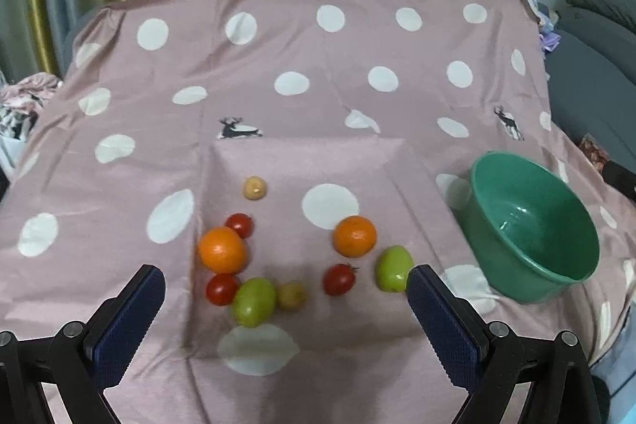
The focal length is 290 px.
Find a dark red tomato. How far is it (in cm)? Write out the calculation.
Location: (338, 281)
Edge pixels: (322, 279), (355, 279)
Size in the image = 355 − 322 = 33 px
Real size ≈ 3.0 cm
Depth = focal length × real size / size in the image = 290 × 3.0 / 33 = 26.4 cm
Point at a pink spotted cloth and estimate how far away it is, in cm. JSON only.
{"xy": [362, 104], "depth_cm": 52.7}
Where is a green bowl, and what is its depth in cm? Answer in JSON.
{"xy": [531, 235], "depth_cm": 29.7}
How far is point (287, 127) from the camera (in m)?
0.463
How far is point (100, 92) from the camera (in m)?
0.485
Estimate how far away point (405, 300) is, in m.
0.250
